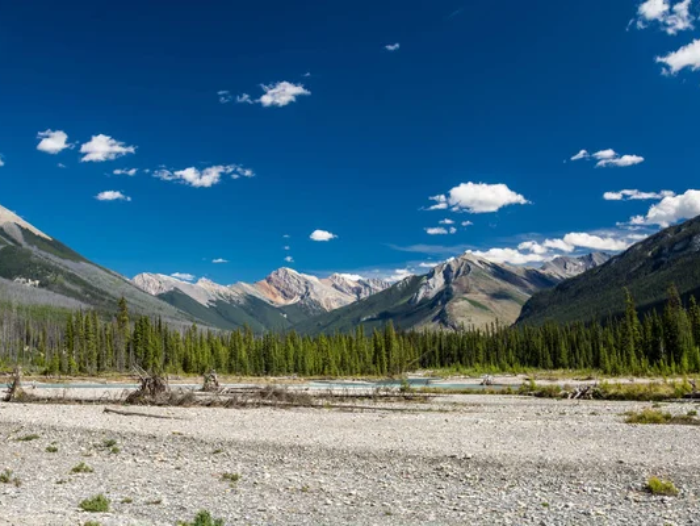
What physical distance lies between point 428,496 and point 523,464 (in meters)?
5.99

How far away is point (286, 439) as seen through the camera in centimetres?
2653

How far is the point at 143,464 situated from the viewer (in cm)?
2047

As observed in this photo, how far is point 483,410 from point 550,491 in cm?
2728

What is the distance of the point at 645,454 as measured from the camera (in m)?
22.3

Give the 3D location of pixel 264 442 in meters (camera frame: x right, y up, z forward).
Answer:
(-3.92, -8.25, 25.46)

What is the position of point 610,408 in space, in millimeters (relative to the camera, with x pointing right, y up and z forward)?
(19996, -11202, 43038)

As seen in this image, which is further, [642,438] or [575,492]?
[642,438]

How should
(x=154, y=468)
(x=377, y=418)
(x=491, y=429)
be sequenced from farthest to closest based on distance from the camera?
1. (x=377, y=418)
2. (x=491, y=429)
3. (x=154, y=468)

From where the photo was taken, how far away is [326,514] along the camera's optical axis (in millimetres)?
14191

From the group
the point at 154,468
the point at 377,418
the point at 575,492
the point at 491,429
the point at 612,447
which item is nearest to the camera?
the point at 575,492

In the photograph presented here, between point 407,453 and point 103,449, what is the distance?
12868 mm

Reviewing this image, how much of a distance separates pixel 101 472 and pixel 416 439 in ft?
47.2

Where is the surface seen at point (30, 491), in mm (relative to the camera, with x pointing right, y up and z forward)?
(-8978, -6422, 15518)

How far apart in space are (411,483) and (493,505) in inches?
145

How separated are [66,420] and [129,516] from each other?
2264cm

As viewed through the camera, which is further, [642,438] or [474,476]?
[642,438]

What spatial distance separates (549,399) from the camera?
5447 centimetres

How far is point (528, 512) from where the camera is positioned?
14.3 metres

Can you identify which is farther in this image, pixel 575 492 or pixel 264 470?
pixel 264 470

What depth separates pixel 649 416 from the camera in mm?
33921

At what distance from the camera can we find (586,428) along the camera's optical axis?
30.8 meters

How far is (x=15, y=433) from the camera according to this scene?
2720cm
